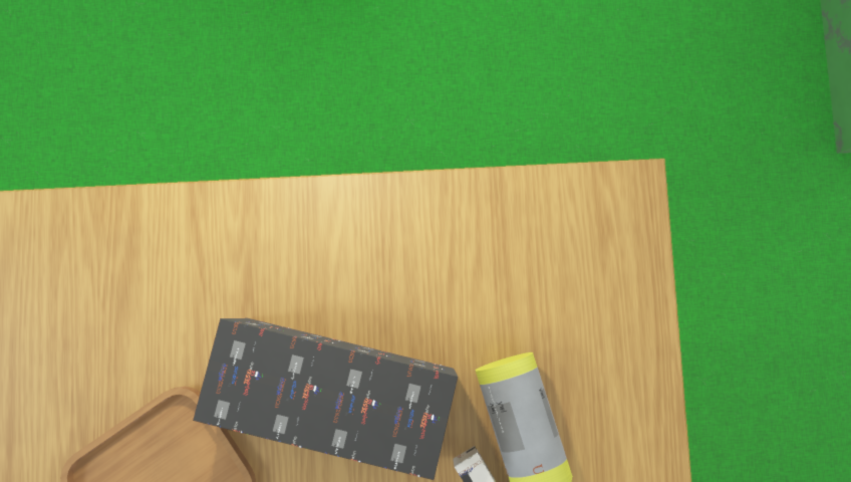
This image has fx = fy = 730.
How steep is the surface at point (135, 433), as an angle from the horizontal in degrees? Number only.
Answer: 0
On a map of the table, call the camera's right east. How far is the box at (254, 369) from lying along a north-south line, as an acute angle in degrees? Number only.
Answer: 76
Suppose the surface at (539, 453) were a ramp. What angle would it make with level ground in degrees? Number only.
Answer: 7
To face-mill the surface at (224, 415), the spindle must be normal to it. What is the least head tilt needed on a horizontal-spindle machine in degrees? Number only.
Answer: 90
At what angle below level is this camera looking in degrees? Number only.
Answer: 84
